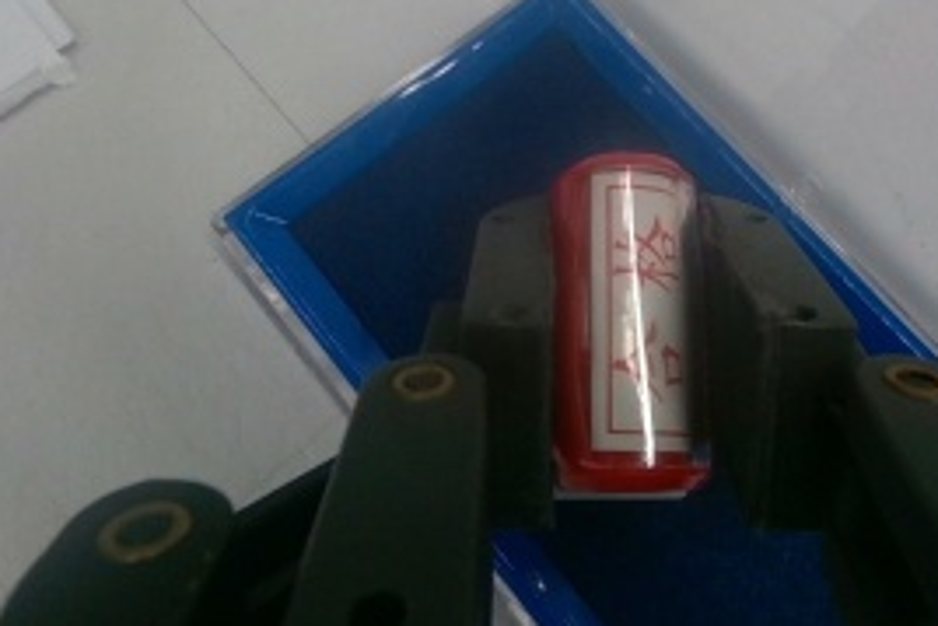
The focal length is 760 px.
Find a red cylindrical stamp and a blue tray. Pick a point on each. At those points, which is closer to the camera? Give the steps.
Red cylindrical stamp: at (624, 239), depth ≈ 9.0 cm
Blue tray: at (544, 92), depth ≈ 15.1 cm
Comparison: 9.0 < 15.1
Closer to the camera: red cylindrical stamp
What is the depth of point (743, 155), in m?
0.15
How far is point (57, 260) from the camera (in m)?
0.15
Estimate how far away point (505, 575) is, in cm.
12.3
